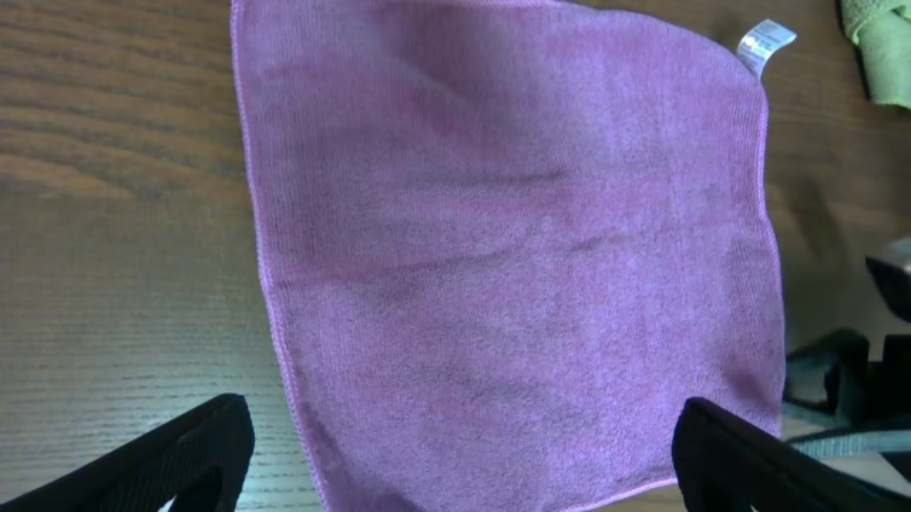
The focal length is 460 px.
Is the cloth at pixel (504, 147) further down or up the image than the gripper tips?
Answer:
Up.
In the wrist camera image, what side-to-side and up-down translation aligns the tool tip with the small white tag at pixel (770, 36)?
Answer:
20.3 cm to the right, then 7.0 cm up.
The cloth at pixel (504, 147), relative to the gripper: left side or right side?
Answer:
Right.
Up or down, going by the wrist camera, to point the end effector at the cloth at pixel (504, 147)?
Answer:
Up.
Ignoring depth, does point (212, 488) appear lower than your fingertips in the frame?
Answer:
Yes.
